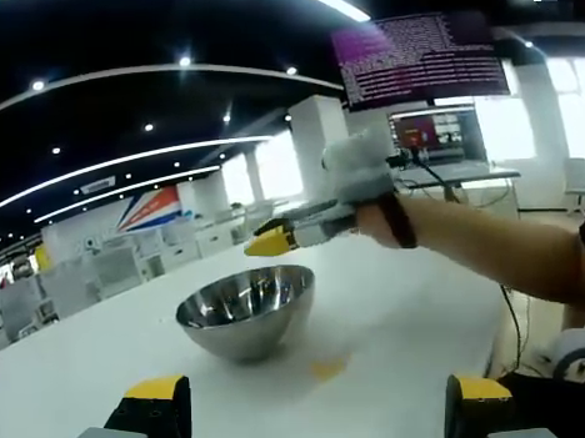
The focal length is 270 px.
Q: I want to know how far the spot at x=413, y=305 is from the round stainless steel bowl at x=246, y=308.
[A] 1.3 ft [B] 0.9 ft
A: B
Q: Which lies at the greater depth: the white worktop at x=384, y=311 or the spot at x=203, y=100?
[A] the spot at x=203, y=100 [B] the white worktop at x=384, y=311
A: A
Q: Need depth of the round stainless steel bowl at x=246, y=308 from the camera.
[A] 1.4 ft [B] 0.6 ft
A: A
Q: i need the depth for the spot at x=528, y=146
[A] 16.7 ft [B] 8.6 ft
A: B
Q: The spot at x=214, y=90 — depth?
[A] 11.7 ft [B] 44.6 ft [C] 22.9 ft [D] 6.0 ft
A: A
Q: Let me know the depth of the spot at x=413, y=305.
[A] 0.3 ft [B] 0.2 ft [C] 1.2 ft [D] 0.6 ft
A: C
